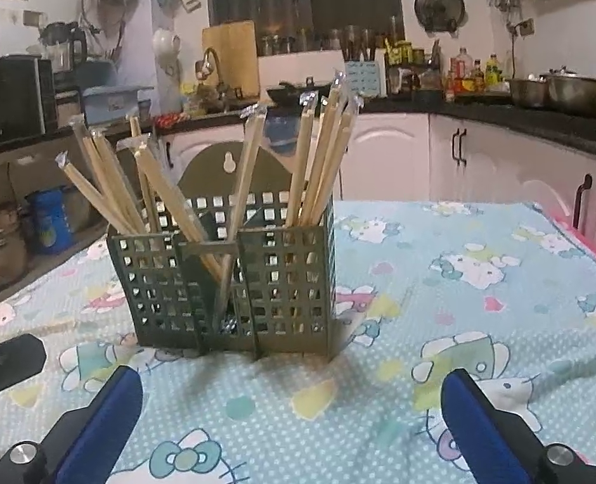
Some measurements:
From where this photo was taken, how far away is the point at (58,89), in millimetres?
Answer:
Approximately 1065 mm.
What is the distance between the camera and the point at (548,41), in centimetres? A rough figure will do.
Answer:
Approximately 128 cm.
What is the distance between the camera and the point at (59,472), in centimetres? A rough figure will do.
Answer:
Approximately 6 cm.
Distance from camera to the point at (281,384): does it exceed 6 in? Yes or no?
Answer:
Yes.
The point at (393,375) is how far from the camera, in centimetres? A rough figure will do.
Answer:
Approximately 26 cm.
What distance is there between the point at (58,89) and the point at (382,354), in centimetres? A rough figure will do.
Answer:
Approximately 132 cm.
